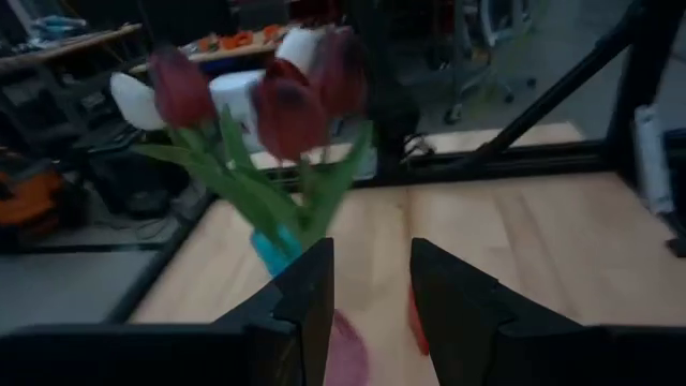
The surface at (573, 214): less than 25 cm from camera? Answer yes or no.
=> No.
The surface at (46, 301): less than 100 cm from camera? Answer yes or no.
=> No.
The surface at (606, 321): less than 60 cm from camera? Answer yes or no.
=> Yes.
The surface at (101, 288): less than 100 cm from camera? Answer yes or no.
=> No.
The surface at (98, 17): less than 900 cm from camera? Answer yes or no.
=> Yes.
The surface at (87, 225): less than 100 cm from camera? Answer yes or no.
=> No.
